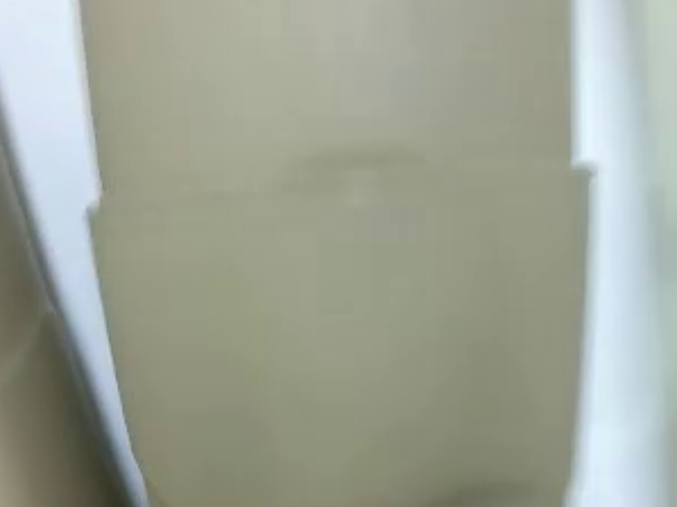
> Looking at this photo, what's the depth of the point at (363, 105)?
roughly 90 millimetres
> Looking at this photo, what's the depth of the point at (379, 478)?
roughly 96 millimetres
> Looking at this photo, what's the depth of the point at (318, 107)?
roughly 90 millimetres
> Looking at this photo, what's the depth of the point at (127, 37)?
roughly 100 millimetres
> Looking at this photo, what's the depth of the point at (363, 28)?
roughly 90 millimetres
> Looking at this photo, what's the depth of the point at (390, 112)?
roughly 91 millimetres
